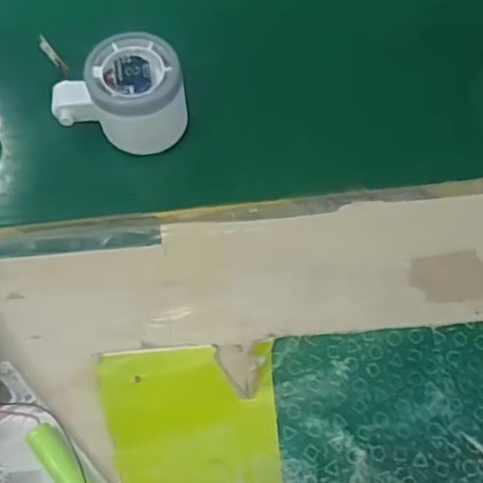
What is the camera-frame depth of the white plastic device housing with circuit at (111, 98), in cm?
39.5
